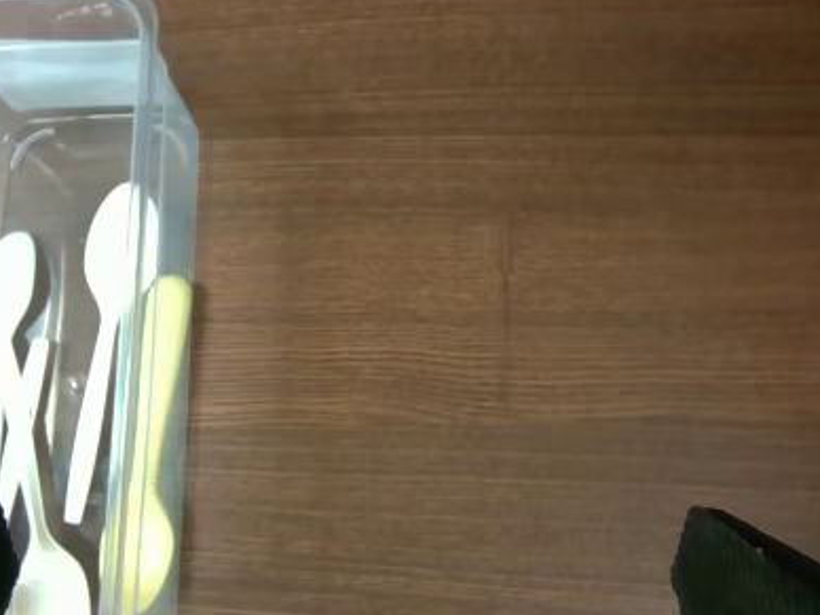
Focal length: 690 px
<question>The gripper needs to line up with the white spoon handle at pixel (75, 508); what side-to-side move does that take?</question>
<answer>left 131 mm</answer>
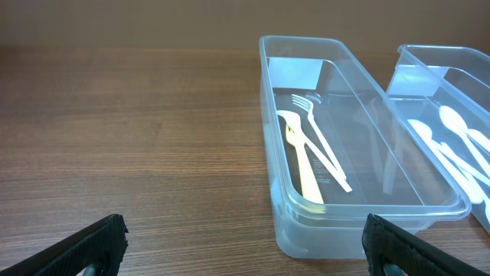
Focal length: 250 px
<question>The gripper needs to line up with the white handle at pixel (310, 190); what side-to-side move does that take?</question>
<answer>right 75 mm</answer>
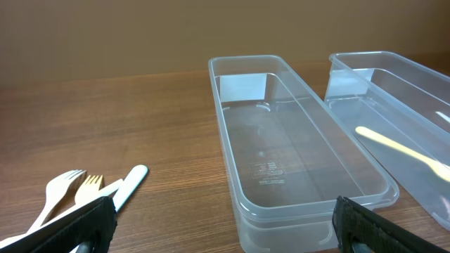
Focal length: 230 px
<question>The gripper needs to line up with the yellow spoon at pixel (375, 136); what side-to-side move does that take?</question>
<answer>right 226 mm</answer>
